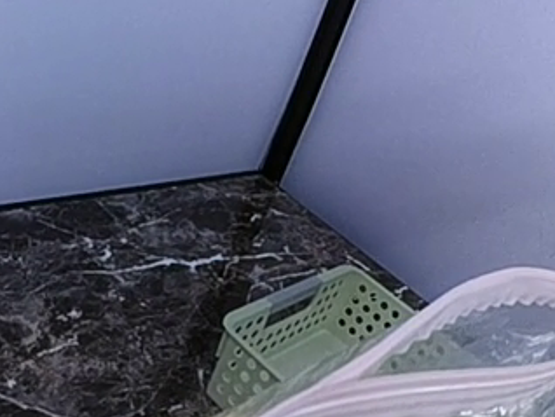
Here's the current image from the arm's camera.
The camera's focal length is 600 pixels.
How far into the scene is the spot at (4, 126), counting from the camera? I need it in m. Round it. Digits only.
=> 0.59
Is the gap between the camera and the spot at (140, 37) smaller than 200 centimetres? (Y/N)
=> Y
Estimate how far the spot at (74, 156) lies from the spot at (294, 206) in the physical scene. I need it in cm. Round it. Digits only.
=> 35
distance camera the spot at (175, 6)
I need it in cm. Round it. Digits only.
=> 67
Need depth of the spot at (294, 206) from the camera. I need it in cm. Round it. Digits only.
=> 90
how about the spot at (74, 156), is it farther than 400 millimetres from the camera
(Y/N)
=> Y
